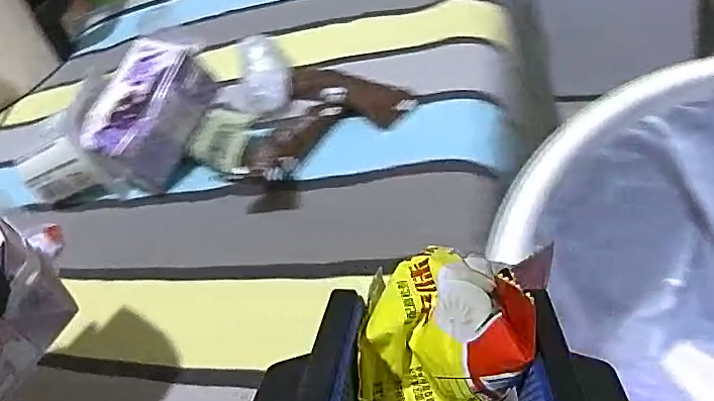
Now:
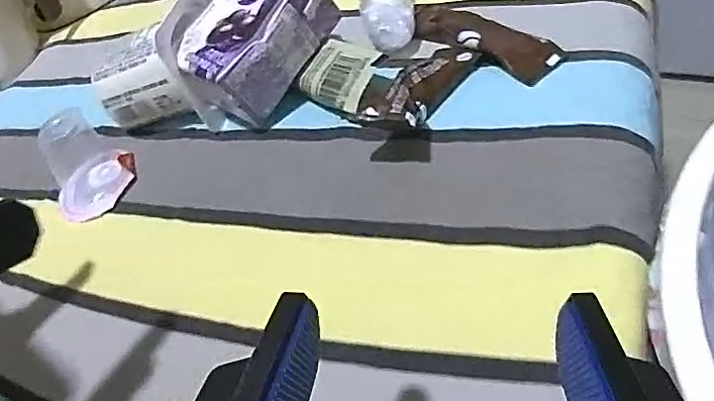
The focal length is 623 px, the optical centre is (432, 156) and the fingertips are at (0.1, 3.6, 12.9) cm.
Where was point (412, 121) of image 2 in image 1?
[276, 175]
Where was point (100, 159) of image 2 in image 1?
[30, 232]
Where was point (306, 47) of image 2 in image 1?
[191, 119]
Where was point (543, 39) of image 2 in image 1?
[399, 87]
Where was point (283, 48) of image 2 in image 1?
[170, 122]
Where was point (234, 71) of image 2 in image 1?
[131, 146]
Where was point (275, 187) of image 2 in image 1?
[170, 244]
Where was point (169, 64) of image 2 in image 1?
[75, 144]
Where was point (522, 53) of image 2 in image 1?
[382, 101]
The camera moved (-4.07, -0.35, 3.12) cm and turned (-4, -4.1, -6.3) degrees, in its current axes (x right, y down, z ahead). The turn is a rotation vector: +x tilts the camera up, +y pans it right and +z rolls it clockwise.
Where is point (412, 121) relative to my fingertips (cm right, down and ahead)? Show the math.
In image 1: (276, 175)
Lens distortion: small
With the camera's turn undone = (276, 175) rotated by (4, 4.1, 6.3) degrees = (324, 117)
Shift in x = 324 - 412 = -88 px
Pixels from centre = 324 - 432 = -108 px
Depth = (focal length × move right - pixels from centre × move ahead) / shift = (623 × (-4.07) - (-108) × 3.12) / (-88) = (-2535.61 - (-336.96)) / (-88) = -2198.65 / (-88) = 25.0 cm
Right of the camera = (x - centre x) × depth / focal length = (412 - 432) × 25.0 / 623 = -0.8 cm
Down from the camera = (y - centre y) × depth / focal length = (121 - 156) × 25.0 / 623 = -1.4 cm
Offset = (right, down, depth) - fingertips = (-0.8, -1.4, 25.0) - (0.1, 3.6, 12.9) = (-0.9, -5.0, 12.1) cm
Would closing now pinch that exact spot? no
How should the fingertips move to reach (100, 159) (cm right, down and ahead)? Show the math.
In image 1: (30, 232)
Lens distortion: too large to triangulate
Estimated depth ≈ 29.7 cm
Right of the camera ≈ -17.6 cm
Down from the camera ≈ 0.2 cm
Offset = (right, down, depth) - fingertips = (-17.6, 0.2, 29.7) - (0.1, 3.6, 12.9) = (-17.7, -3.4, 16.8) cm
Would closing now pinch that exact spot? no
